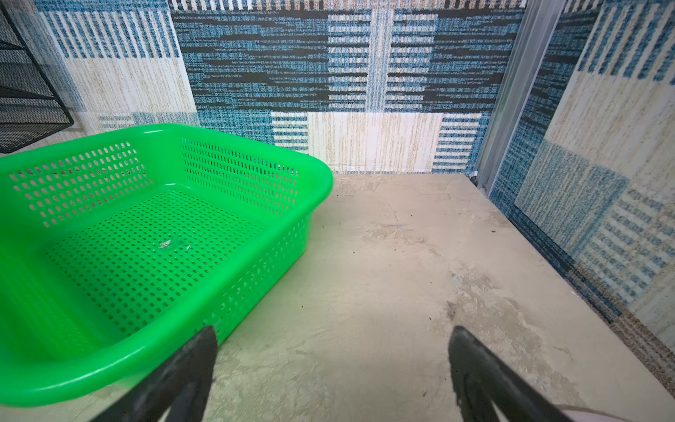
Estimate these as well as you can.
**Question:** What forward distance along the gripper's pointing direction separates the fingertips from the green basket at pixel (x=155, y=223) (mm)? Just the number.
**Answer:** 234

**Question:** Is the green basket to the gripper's left or to its right?
**Answer:** left

